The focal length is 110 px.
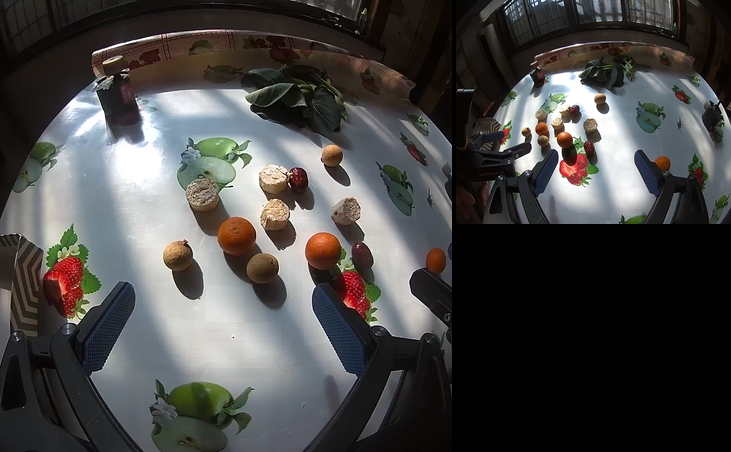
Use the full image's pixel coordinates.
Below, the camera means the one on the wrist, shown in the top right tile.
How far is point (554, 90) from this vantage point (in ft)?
1.093

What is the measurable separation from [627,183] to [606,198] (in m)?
0.044

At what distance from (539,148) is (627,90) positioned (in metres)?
0.277

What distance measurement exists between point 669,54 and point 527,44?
6.068 ft

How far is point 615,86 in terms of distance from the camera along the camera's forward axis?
29.8cm

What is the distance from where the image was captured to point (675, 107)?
229 millimetres

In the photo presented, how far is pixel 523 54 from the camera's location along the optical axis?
1153 millimetres

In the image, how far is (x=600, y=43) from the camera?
36.2 cm

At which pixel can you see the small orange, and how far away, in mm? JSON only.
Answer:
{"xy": [662, 162], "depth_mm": 140}

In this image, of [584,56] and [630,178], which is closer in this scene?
[630,178]

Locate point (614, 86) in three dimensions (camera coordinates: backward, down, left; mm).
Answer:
(-298, -105, -60)

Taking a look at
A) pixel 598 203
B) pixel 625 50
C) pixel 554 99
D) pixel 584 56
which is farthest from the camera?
pixel 584 56

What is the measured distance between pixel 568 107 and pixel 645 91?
0.714 ft

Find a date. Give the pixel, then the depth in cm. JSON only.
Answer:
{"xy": [588, 147], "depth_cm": 18.6}

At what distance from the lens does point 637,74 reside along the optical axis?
332 millimetres

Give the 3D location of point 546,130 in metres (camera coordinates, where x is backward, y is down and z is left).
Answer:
(-0.226, 0.019, 0.111)

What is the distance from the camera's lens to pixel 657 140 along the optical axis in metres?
0.190

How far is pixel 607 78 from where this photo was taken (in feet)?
1.039

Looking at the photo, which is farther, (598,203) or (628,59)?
(628,59)
